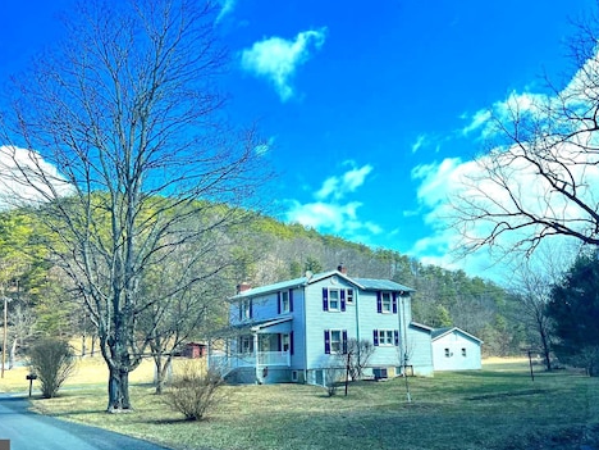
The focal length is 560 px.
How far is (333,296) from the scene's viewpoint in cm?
3541

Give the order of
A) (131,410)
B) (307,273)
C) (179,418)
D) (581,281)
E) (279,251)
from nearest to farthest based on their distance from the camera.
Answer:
(179,418), (131,410), (581,281), (307,273), (279,251)

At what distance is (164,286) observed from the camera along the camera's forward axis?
2501cm

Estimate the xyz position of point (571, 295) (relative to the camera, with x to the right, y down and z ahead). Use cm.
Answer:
(1485, 385, 2975)

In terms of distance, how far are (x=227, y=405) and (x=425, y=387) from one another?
41.7ft

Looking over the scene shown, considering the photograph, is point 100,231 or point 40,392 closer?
point 100,231

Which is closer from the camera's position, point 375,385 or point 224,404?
point 224,404

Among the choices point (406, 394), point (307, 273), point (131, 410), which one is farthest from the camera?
point (307, 273)

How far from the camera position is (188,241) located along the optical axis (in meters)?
19.7

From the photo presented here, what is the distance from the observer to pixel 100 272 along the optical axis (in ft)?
66.8

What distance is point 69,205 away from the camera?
19.0 m

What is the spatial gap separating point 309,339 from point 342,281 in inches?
173

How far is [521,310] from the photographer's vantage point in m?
46.6

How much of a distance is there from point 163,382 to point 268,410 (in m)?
10.9

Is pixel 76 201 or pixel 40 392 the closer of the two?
pixel 76 201

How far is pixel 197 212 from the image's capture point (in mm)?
18760

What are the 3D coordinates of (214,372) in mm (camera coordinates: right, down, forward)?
(-2253, 3926, 15225)

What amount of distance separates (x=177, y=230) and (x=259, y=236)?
13.2 feet

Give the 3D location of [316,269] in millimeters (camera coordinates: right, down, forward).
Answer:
(1952, 4976, 62435)

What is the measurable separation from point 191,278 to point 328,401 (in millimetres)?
6935

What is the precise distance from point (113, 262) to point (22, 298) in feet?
175

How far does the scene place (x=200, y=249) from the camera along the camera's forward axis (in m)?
19.8

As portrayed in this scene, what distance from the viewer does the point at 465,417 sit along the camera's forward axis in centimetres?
1343
